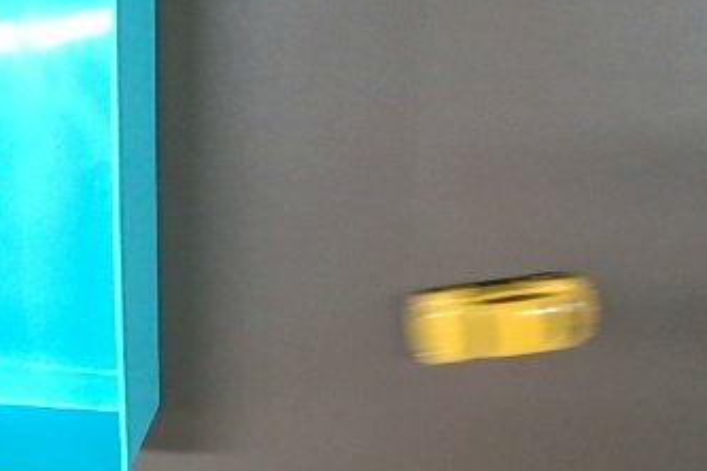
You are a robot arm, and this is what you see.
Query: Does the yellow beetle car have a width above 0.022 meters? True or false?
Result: true
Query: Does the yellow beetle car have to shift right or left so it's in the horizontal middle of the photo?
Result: left
